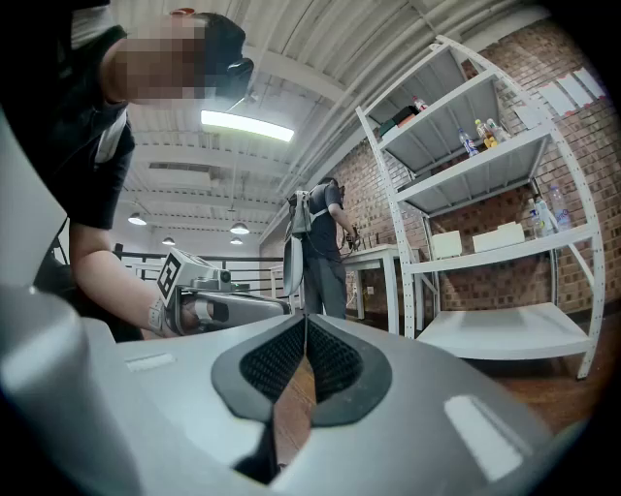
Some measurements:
[request] Is the spot at (235, 146) or the spot at (283, 157) the nearer one? Return JSON.
[reply] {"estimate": "spot at (235, 146)"}
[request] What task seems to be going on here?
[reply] People seem to be handling or testing gripper devices in a workshop-like room, though the exact task isn't clear.
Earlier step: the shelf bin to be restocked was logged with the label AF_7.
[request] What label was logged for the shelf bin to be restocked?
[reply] The logged label was AF_7.
[request] distance camera the table near (374, 254)
(Unit: cm) Return JSON.
[reply] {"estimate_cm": 96}
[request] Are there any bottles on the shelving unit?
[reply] Yes, there are several bottles on the shelves.
[request] Tell me the distance between the camera and the spot at (309, 170). (Unit: cm) Return JSON.
[reply] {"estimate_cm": 279}
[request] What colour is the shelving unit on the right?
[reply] The shelving unit is white or light grey.
